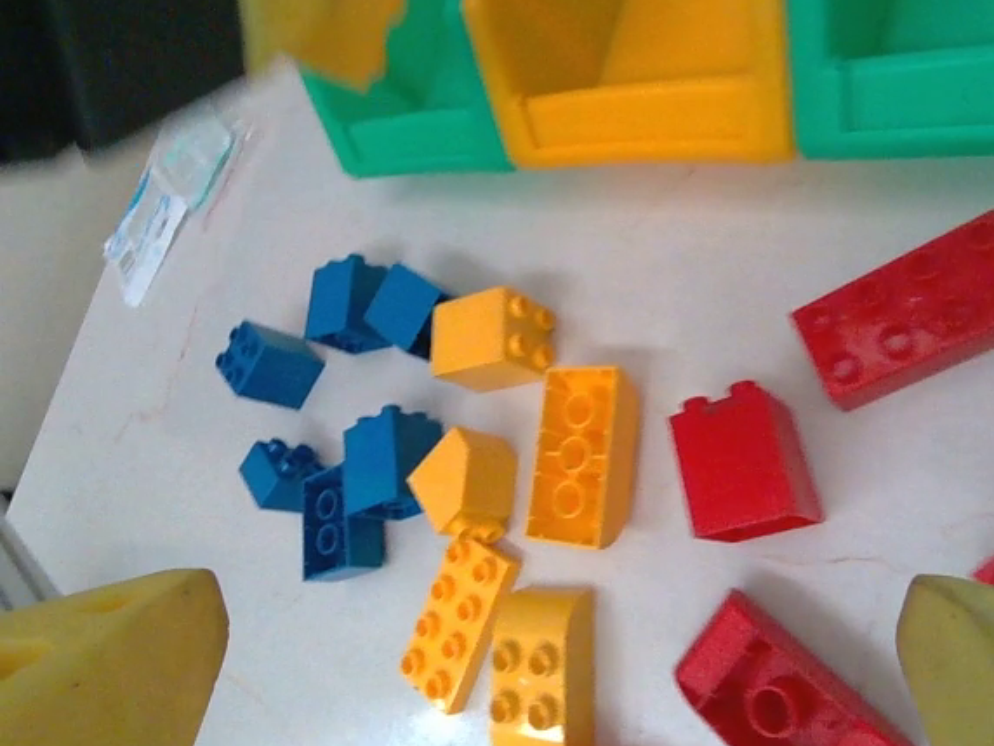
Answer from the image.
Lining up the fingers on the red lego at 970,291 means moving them 0.112 m right and 0.006 m up.
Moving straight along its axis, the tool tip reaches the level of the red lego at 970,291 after 0.108 m.
